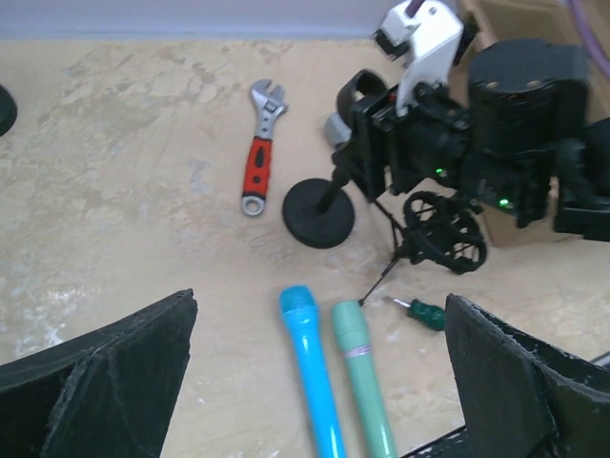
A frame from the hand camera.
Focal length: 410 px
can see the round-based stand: Yes.
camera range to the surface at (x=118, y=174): 57.3 cm.
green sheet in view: No.
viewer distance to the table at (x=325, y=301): 56.1 cm.
